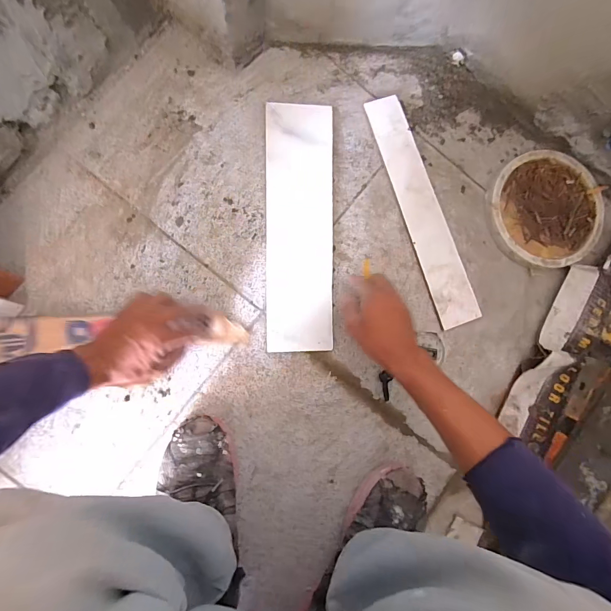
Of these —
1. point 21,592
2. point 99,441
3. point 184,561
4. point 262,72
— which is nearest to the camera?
point 21,592

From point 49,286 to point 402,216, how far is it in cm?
54.8

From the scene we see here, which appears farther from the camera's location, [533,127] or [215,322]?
[533,127]

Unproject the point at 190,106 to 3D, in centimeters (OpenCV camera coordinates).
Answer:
(-18.2, -31.4, 52.8)

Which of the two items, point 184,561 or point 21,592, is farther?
point 184,561

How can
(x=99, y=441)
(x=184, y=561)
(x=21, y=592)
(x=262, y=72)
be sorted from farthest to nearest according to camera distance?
1. (x=262, y=72)
2. (x=99, y=441)
3. (x=184, y=561)
4. (x=21, y=592)

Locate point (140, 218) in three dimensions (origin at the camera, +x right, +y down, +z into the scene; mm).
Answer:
(-252, -132, 508)

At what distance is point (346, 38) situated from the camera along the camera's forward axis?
0.558m

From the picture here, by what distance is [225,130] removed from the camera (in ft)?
1.746

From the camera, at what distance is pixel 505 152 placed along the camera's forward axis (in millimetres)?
581

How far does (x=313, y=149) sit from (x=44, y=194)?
1.345 ft

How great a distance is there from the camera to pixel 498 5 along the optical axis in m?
0.479

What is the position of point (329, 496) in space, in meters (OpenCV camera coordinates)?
(0.037, 0.291, 0.508)

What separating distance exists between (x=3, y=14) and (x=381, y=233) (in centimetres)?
52.9

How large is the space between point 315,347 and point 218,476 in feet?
0.726

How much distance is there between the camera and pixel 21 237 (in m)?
0.490

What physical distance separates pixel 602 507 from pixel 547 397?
0.157 metres

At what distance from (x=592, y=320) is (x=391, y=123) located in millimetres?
464

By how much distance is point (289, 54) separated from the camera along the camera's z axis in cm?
55.1

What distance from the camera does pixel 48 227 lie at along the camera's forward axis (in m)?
0.492

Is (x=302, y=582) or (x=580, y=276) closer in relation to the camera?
(x=302, y=582)

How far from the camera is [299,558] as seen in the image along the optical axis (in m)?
0.489

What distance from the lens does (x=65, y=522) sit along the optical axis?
0.505 feet
